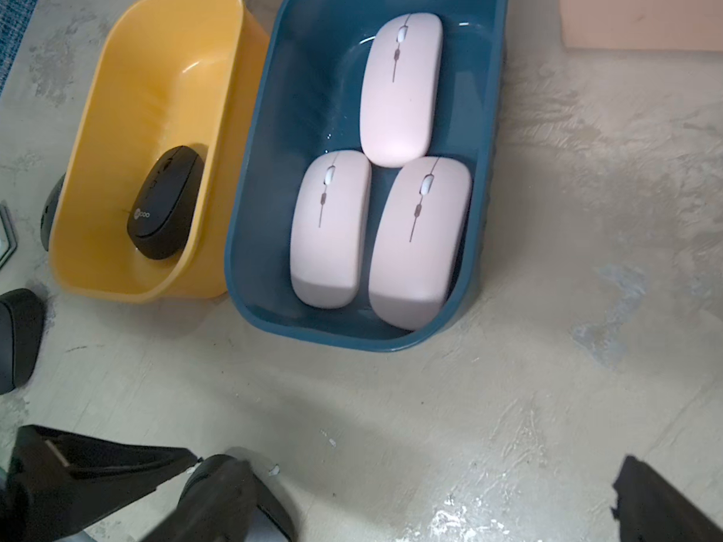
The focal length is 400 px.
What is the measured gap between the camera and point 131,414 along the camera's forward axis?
0.388 meters

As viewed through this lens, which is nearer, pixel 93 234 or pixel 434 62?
pixel 434 62

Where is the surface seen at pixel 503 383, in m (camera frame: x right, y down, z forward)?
(0.089, 0.065, 0.235)

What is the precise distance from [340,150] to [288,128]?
4.2cm

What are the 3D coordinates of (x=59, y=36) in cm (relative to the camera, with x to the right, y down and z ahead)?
(-38.6, -28.7, 59.8)

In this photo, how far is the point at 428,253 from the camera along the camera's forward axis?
24.6 centimetres

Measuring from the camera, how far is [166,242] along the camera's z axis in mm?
384

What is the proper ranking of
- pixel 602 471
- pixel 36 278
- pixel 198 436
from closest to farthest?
1. pixel 602 471
2. pixel 198 436
3. pixel 36 278

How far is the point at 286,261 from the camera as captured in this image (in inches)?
12.11

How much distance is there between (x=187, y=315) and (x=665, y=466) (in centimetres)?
37.1

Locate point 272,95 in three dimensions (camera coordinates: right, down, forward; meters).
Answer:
(-0.059, -0.115, 0.293)

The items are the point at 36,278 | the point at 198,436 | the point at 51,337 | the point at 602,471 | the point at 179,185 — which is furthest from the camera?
the point at 36,278

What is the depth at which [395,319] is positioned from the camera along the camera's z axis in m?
0.262

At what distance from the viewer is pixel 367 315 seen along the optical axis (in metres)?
0.286

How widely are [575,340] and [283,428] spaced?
0.215 meters

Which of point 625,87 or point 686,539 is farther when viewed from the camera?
point 625,87

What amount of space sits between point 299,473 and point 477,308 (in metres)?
0.168

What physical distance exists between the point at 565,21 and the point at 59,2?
2.235 feet

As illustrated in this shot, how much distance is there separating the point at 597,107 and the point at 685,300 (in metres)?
0.125

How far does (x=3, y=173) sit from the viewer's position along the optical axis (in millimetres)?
587

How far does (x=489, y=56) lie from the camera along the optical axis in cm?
27.6

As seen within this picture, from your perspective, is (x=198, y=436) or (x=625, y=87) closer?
(x=625, y=87)

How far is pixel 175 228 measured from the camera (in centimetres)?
38.0
